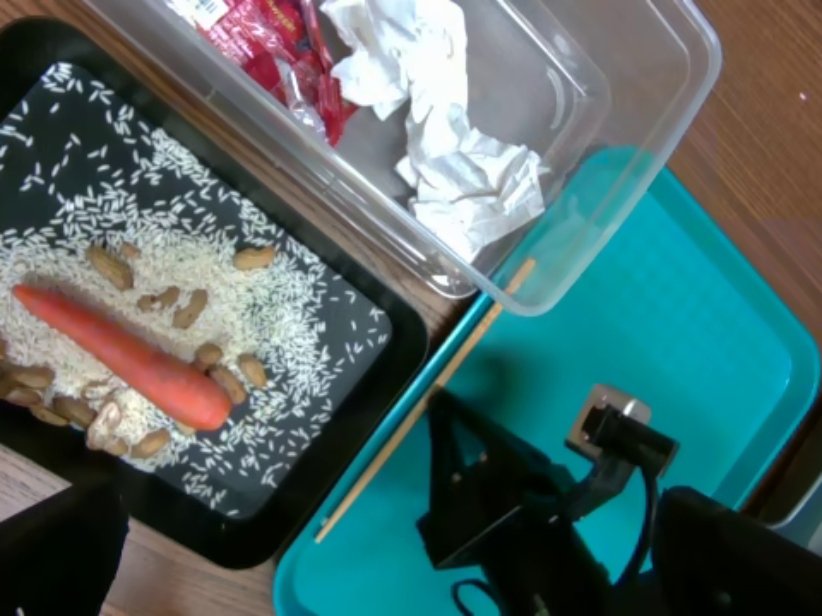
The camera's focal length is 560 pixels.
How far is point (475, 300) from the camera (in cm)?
38.0
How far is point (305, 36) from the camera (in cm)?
30.6
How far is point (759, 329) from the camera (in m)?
0.459
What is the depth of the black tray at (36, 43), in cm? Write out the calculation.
Real span ≈ 19.6 cm
Opposite edges: (7, 445), (239, 166)
Span in pixels = √((239 − 7)² + (445 − 166)²) = 363 px
Depth = focal length × real span / span in pixels = 560 × 19.6 / 363 = 30.2 cm
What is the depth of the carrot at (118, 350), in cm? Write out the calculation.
Real span ≈ 12.9 cm
Opposite edges: (20, 284), (223, 420)
Span in pixels = √((223 − 20)² + (420 − 284)²) = 244 px
Depth = focal length × real span / span in pixels = 560 × 12.9 / 244 = 29.6 cm
